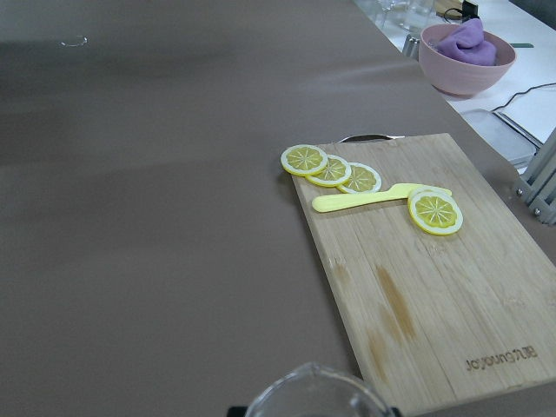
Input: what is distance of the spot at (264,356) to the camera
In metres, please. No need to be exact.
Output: approx. 0.35 m
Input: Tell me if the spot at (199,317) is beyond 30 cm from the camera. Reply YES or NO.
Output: YES
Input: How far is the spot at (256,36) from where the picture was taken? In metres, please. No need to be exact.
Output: approx. 0.77 m
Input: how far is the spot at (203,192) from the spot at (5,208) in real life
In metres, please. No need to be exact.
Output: approx. 0.21 m
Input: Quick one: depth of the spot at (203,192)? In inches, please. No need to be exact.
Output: approx. 19 in
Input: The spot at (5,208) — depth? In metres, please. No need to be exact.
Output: approx. 0.44 m
